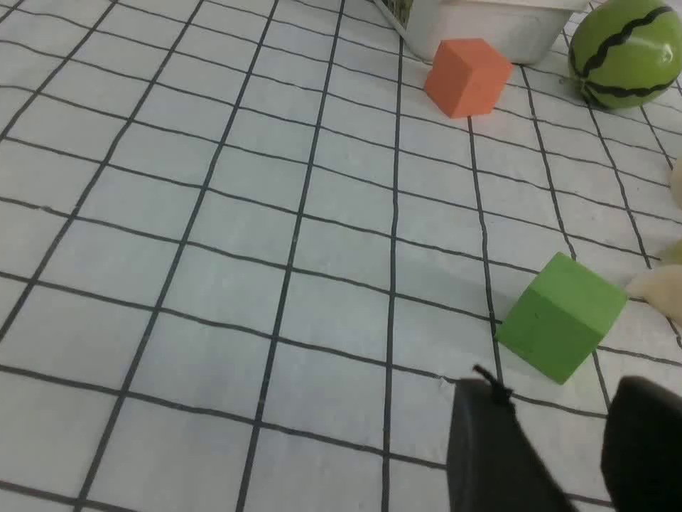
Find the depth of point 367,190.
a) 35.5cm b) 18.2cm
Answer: a)
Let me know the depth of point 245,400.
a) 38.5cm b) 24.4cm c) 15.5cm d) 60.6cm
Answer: b)
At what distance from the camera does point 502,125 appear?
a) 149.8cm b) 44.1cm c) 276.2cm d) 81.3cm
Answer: b)
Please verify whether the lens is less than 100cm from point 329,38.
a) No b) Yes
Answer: b)
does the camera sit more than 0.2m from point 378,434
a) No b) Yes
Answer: b)
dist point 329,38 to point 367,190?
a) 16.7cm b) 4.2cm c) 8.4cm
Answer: a)
